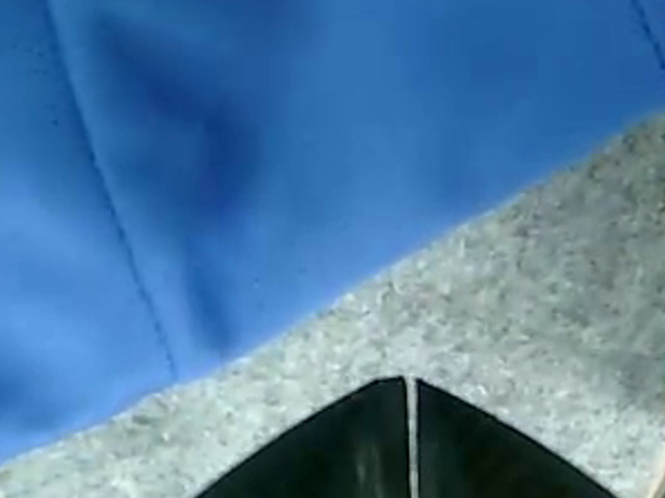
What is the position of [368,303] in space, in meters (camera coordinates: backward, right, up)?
(-0.170, 0.006, -0.009)

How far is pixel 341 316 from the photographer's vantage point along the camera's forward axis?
0.171 metres

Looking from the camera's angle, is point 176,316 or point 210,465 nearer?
point 176,316

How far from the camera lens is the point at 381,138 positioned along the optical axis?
0.479 ft

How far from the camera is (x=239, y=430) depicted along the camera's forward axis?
0.180 metres

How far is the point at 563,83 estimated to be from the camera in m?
0.144

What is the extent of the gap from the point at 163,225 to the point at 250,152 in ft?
0.052

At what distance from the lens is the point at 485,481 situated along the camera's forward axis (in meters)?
0.111

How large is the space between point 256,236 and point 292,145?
0.048 feet

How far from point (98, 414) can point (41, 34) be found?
0.056 meters

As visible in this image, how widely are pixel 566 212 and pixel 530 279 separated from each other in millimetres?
14

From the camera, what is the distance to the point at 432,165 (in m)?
0.149

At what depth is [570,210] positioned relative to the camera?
0.165 m

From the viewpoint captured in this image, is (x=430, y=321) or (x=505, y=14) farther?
(x=430, y=321)

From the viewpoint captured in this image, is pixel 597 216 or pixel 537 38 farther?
pixel 597 216

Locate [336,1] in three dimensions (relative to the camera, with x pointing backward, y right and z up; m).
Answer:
(-0.136, 0.001, 0.033)

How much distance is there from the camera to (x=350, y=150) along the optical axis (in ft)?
0.480

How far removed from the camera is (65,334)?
0.150 m

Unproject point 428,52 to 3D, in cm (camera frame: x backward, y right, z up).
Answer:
(-14.0, 1.3, 2.8)

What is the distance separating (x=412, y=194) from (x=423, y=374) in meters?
0.043
